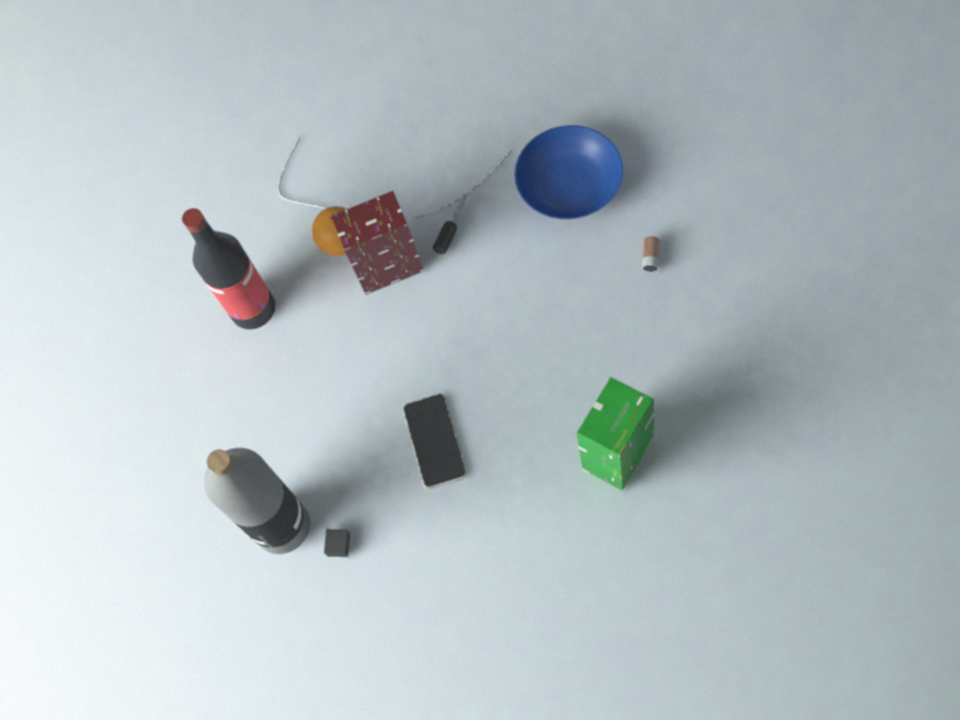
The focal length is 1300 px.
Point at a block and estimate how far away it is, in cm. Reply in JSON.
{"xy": [337, 543], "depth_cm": 189.6}
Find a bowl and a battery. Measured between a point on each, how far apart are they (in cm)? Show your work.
Bowl: pixel (568, 172), depth ≈ 211.1 cm
Battery: pixel (651, 254), depth ≈ 201.2 cm
Difference in the image plane ≈ 18.6 cm
Depth difference = 211.1 − 201.2 = 9.9 cm
Total distance = √(difference in the image plane² + depth difference²) = √(18.6² + 9.9²) = 21.1 cm
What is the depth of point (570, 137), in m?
2.110
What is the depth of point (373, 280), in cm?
204.2
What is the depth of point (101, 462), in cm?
201.8
